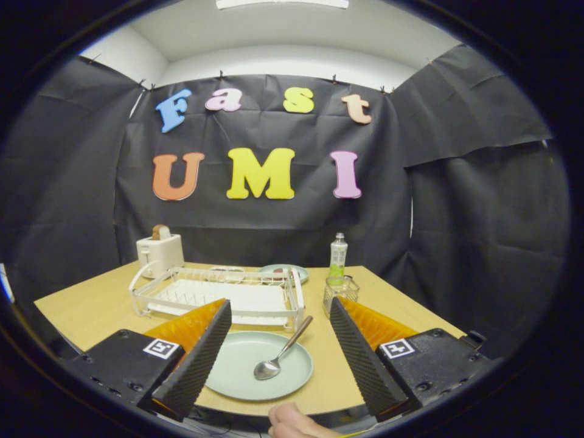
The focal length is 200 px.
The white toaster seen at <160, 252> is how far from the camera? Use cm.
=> 55 centimetres
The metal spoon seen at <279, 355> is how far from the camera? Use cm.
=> 25 centimetres
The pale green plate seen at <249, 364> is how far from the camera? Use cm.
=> 23 centimetres
